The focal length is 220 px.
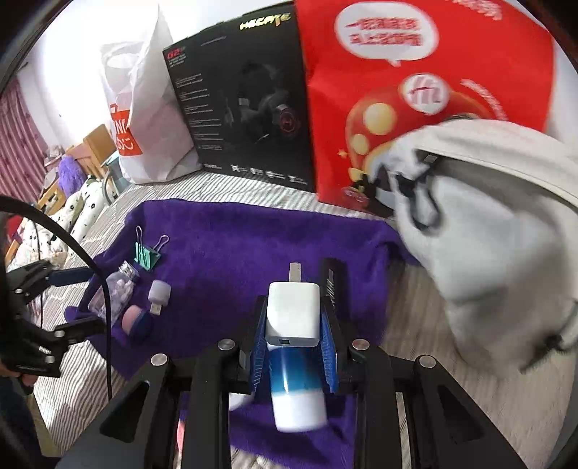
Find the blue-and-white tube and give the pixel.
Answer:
[294, 393]

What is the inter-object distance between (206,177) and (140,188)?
0.180m

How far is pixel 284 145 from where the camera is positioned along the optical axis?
0.809 feet

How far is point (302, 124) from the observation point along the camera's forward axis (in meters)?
0.212

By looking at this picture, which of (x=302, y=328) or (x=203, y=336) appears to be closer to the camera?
(x=302, y=328)

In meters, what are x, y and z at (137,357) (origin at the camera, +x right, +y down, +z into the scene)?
(-0.164, 0.118, 0.169)

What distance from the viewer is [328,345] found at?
0.266ft

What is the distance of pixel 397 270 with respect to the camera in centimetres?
20.4

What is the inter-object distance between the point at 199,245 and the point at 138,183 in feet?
0.905

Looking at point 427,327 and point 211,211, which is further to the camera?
point 211,211

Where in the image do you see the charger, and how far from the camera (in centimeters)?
[294,311], 10.1 centimeters

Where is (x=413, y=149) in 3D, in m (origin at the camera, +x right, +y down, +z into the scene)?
(0.074, -0.059, 0.114)

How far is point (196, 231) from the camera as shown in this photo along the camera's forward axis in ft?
0.846

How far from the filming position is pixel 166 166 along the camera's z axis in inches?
12.74

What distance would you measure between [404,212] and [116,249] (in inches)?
13.18

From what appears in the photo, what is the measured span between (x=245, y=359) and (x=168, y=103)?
13.81 inches

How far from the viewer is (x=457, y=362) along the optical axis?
13.8 cm

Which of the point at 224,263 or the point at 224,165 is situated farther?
the point at 224,165

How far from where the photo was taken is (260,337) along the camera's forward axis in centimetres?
8.5
